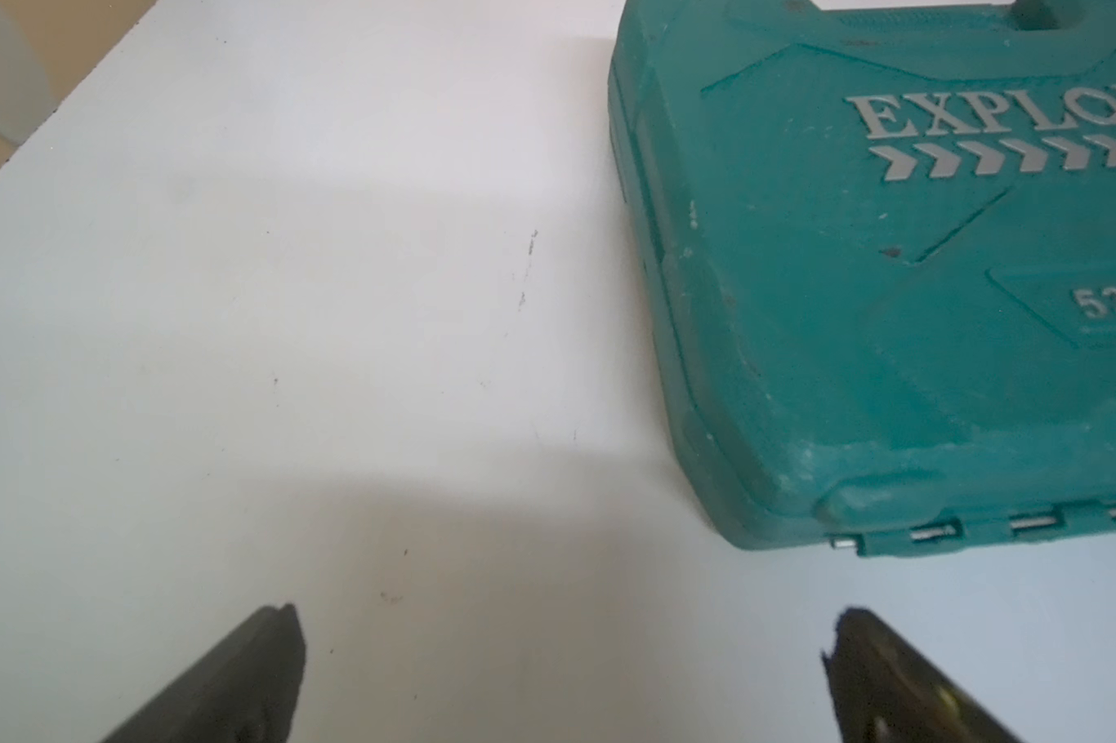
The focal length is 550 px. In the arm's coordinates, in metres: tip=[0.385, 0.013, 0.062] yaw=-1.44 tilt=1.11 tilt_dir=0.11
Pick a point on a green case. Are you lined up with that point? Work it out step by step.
Green case: pixel (995, 238)
Going straight down, the gripper lands at: (558, 675)
Error right in the image ≈ 0.112 m
Error up in the image ≈ 0.087 m
Image right, in the arm's axes = (cos(yaw), sin(yaw)) = (cos(-1.44), sin(-1.44)) = (0.130, -0.991)
Image up, in the arm's axes = (-sin(yaw), cos(yaw)) = (0.991, 0.130)
Move = error right * image right + error up * image up = 0.112 * (0.130, -0.991) + 0.087 * (0.991, 0.130) = (0.101, -0.100) m
Goal = tip + move = (0.385, 0.013) + (0.101, -0.100) = (0.486, -0.087) m
Length of the move = sqrt(0.101^2 + (-0.100)^2) = 0.142 m
Lined up (within 0.02 m)? 0.142 >= 0.02, so no
